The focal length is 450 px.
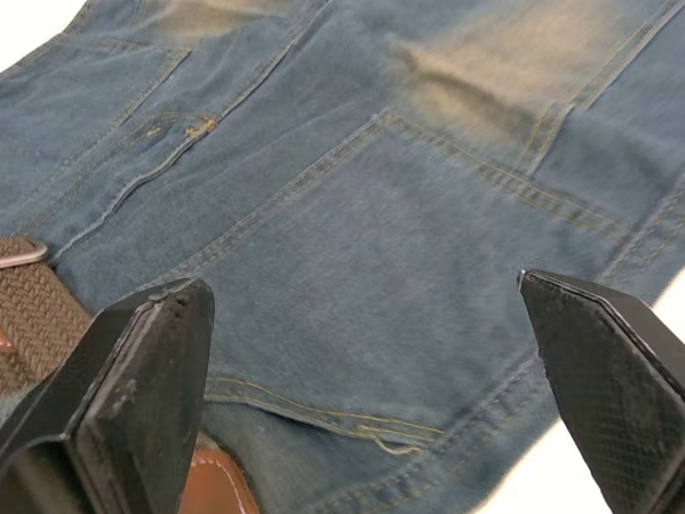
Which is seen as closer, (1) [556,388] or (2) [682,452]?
(2) [682,452]

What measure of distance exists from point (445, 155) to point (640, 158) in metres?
0.088

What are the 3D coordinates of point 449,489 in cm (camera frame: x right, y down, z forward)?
(3.5, 7.6, 14.7)

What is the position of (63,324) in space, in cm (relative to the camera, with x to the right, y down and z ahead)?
(-12.9, 3.1, 20.5)

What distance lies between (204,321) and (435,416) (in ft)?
0.323

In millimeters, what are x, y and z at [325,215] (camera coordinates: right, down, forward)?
(-9, -21, 226)

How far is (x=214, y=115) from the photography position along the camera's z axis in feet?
0.973

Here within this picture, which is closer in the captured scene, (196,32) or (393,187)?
(393,187)

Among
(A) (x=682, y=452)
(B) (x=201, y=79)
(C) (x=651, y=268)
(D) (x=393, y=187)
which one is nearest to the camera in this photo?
(A) (x=682, y=452)

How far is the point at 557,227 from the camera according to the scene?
0.632 feet

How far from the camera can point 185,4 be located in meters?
0.395

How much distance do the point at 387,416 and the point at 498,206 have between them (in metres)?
0.108

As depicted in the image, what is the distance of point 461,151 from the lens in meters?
0.230

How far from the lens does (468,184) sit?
0.711ft

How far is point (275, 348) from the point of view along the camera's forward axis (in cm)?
18.5

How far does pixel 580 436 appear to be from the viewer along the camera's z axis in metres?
0.082

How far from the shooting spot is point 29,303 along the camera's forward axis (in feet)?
0.699

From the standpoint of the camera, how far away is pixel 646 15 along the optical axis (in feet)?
0.843

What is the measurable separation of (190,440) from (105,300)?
6.54 inches

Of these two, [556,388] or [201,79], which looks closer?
[556,388]

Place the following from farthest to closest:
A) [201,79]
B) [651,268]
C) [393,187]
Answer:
[201,79] → [393,187] → [651,268]

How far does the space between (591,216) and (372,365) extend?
114mm

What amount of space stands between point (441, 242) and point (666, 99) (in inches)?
5.32
